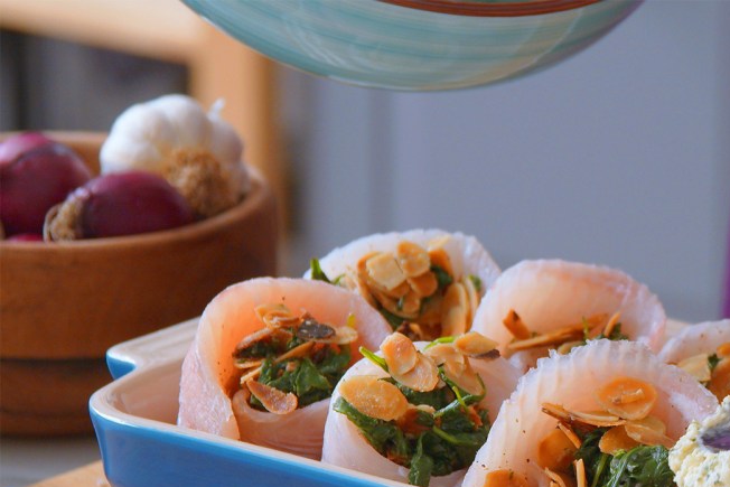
Looking at the red onion located at (119, 207) and the rolled white fish fillet located at (582, 395), the camera sits closer to the rolled white fish fillet.
From where the picture was taken, the toasted almond flake located at (580, 415) is about 72 centimetres away.
